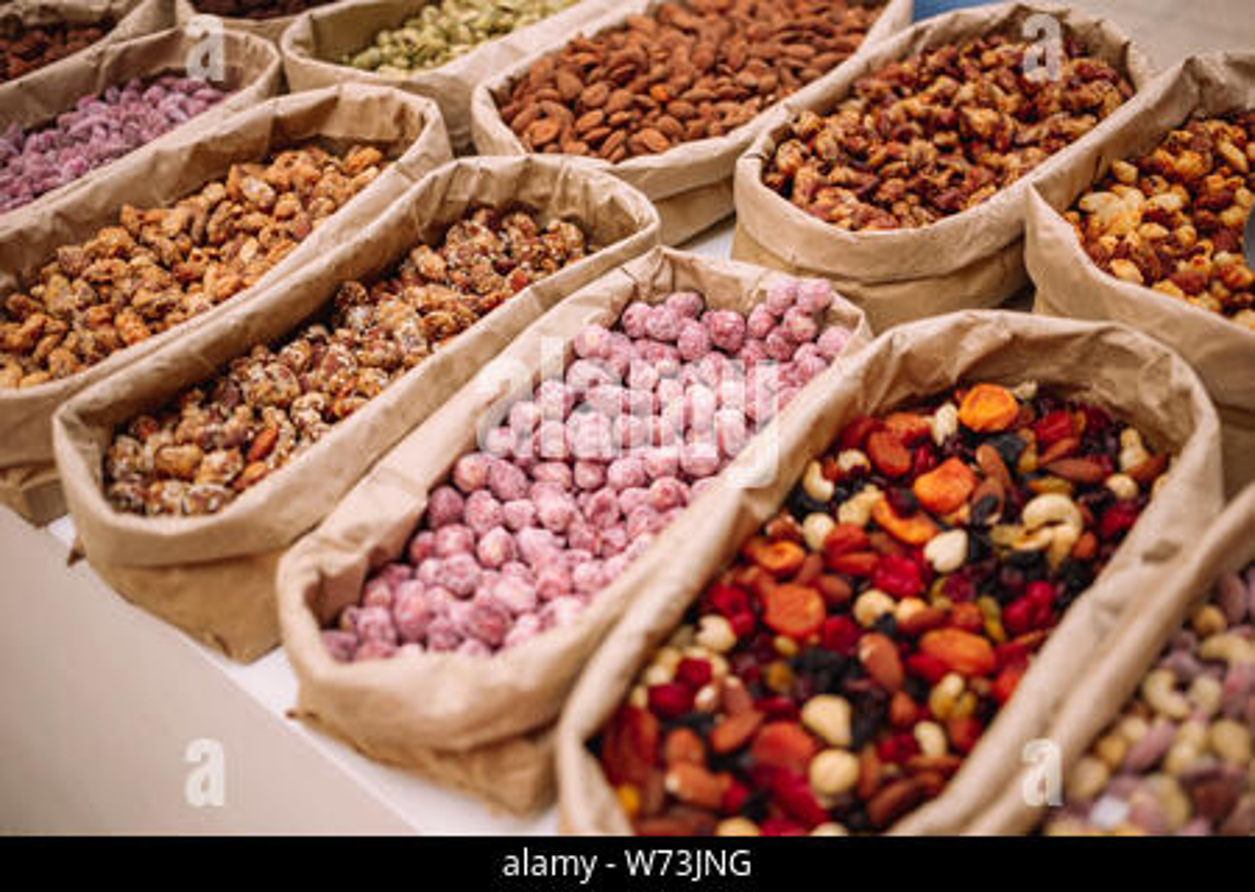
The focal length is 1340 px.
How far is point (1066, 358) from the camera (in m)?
0.554
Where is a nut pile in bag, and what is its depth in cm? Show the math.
Position in the image: (879, 620)
Edge pixels: (640, 832), (1108, 413)
Size in the image = √((1108 - 640)² + (832 - 413)²) = 628 px
Actual size ≈ 22.5 cm
Depth = focal length × actual size / size in the image = 1340 × 22.5 / 628 = 48.0 cm
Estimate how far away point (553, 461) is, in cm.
56.2
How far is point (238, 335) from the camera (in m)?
0.605
